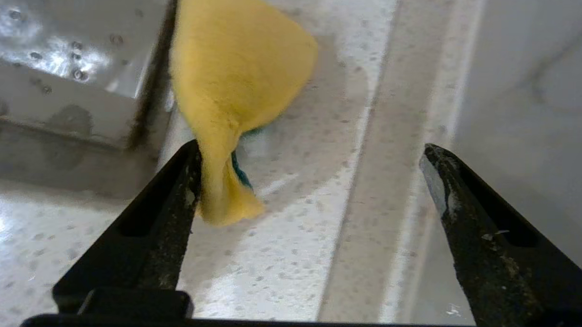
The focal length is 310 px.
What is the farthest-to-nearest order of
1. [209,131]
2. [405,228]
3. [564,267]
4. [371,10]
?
[371,10], [405,228], [209,131], [564,267]

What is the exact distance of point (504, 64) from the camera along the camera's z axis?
130 mm

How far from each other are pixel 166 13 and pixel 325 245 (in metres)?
0.279

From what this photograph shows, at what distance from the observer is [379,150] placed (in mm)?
161

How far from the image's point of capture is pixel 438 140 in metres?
0.138

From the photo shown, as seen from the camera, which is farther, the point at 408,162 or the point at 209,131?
the point at 408,162

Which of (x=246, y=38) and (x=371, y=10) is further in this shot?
(x=371, y=10)

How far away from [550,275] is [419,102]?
0.097m

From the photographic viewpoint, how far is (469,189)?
0.315 feet

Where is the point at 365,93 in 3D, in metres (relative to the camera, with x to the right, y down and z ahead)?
(0.041, -0.038, 0.168)

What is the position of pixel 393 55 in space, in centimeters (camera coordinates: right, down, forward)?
(5.7, -6.0, 17.0)

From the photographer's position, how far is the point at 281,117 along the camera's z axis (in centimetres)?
14.9

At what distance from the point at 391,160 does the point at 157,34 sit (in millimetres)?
268

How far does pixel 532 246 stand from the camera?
0.253ft

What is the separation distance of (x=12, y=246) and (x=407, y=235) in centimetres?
15.3

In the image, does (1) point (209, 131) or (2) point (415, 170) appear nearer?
(1) point (209, 131)

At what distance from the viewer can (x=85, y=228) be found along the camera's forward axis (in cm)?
11.7

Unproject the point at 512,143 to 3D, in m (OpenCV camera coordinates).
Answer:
(0.088, -0.008, 0.122)

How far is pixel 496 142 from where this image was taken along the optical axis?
0.126 metres

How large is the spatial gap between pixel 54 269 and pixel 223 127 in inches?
3.28

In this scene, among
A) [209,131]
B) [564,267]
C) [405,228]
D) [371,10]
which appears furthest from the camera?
[371,10]

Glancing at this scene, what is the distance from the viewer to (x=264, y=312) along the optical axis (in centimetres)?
14.9

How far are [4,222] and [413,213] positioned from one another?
158 millimetres
